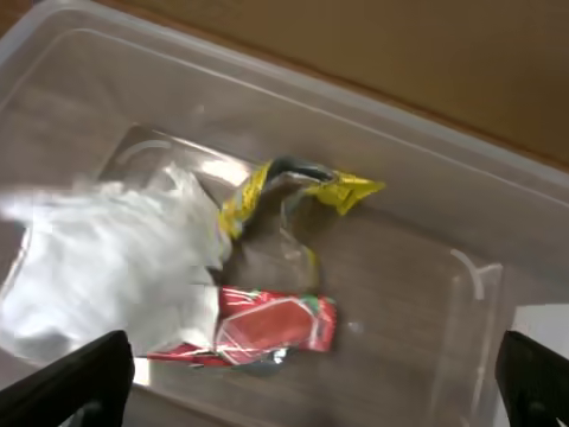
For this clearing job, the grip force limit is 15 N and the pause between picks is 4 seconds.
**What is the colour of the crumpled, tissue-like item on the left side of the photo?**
The crumpled item is white.

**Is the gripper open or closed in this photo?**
The gripper is open.

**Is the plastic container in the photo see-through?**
Yes, it is.

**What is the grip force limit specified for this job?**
The grip force limit is 15 N.

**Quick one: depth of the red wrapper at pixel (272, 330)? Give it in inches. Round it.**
9

